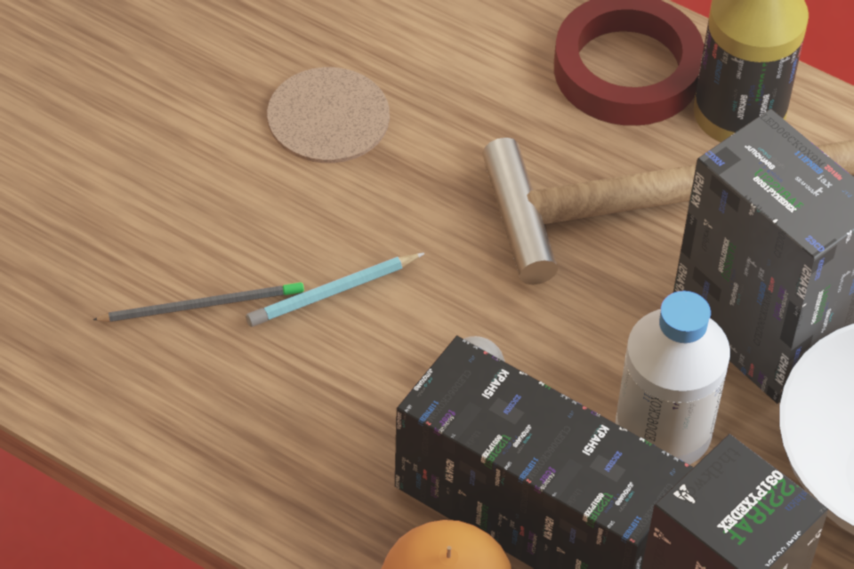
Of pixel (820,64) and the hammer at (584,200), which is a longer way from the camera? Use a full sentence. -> In terms of distance to the camera, between pixel (820,64) and the hammer at (584,200) the larger belongs to pixel (820,64).
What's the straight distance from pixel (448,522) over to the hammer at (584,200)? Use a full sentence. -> In the real scene, pixel (448,522) and the hammer at (584,200) are separated by 0.3 metres, point to point.
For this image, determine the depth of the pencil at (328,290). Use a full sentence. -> From where the picture was taken, the pencil at (328,290) is about 1.6 metres away.
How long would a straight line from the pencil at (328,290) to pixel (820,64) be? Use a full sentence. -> The Euclidean distance from the pencil at (328,290) to pixel (820,64) measures 1.1 metres.
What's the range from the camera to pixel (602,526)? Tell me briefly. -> Looking through the camera, pixel (602,526) is about 1.4 metres away.
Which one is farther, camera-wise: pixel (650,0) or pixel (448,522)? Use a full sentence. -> In this photo, of pixel (650,0) and pixel (448,522), the more distant one is pixel (650,0).
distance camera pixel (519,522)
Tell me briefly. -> Looking through the camera, pixel (519,522) is about 1.4 metres away.
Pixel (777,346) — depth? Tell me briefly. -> Looking through the camera, pixel (777,346) is about 1.5 metres away.
